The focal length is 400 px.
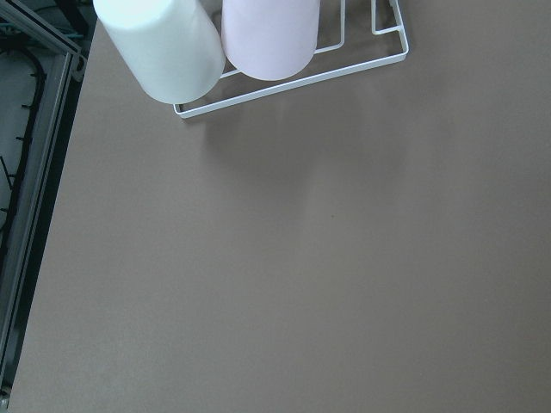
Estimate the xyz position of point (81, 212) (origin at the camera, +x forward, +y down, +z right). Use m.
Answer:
(0.404, 0.004, -0.196)

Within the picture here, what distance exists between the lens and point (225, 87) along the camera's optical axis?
0.396m

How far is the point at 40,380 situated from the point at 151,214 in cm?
20.2

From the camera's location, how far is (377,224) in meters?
0.373

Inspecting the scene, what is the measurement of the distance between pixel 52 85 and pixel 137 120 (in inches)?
38.66

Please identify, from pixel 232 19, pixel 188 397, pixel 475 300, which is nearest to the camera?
pixel 232 19

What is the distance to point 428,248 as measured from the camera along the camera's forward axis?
36.6 cm

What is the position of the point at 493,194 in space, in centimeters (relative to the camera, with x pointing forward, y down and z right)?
(36.2, -1.3, 19.7)

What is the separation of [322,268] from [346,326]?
5.7cm

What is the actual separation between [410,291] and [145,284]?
0.252m

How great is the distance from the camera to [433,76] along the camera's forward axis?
375mm

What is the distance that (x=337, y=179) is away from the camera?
14.94 inches

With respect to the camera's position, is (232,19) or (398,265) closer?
(232,19)

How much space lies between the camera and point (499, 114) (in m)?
0.366

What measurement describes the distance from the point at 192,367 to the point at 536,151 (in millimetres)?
377

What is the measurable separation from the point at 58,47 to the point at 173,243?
1.063m

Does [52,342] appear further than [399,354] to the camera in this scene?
Yes

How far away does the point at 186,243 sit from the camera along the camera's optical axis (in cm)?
39.3

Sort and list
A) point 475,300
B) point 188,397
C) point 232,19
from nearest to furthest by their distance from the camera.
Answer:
point 232,19, point 475,300, point 188,397

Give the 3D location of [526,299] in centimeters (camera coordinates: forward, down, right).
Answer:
(35.4, 8.1, 22.2)

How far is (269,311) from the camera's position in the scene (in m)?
0.379

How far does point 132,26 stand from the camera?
0.785ft

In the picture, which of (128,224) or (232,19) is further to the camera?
(128,224)
